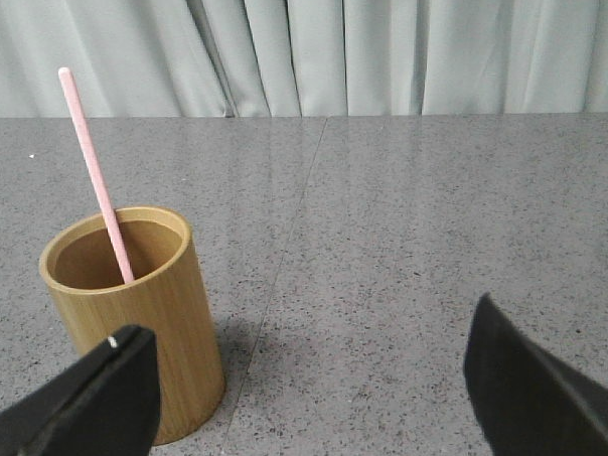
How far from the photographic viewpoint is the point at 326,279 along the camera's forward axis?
439 millimetres

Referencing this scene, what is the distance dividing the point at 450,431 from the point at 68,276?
247 millimetres

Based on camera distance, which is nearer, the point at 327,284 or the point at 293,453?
the point at 293,453

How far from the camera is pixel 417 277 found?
43.3 cm

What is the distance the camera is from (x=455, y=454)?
29.9 cm

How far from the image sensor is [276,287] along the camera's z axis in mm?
435

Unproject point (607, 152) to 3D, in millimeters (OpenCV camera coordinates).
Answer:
(357, -89, 592)

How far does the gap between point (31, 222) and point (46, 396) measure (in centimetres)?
54.1

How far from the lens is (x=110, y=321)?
0.841 feet

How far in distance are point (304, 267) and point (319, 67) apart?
368mm

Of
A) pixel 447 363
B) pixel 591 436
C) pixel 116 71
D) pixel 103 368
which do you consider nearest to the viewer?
pixel 591 436

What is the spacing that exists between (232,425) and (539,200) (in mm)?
380

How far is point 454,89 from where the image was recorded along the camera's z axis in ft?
2.295

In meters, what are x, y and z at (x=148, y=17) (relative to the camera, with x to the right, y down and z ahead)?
(-0.226, -0.306, 0.721)

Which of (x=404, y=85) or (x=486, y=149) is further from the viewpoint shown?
(x=404, y=85)

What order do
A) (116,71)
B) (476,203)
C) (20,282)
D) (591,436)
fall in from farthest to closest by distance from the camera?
(116,71)
(476,203)
(20,282)
(591,436)

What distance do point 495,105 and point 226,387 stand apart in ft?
1.834

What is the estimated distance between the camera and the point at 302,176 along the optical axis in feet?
1.960

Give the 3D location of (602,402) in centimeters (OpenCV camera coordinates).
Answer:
(4.6, 2.7, 7.7)

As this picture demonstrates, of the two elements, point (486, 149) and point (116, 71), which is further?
point (116, 71)

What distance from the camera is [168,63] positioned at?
759mm

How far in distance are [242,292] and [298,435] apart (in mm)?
146

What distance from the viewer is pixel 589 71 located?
2.173 ft
